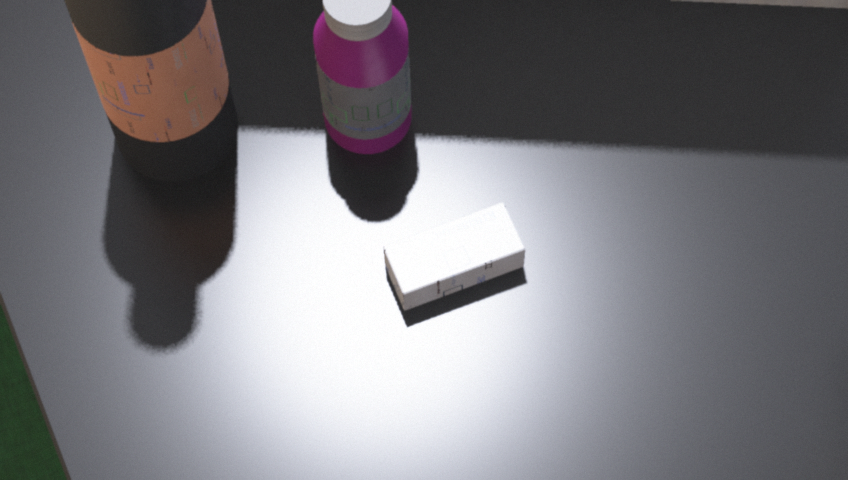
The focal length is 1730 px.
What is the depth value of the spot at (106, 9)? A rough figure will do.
approximately 706mm
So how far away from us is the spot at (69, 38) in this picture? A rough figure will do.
approximately 872mm
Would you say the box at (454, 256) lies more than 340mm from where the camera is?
yes
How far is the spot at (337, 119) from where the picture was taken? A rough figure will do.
approximately 819mm
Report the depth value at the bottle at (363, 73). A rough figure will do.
approximately 773mm
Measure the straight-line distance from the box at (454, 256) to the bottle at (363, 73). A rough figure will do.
approximately 94mm
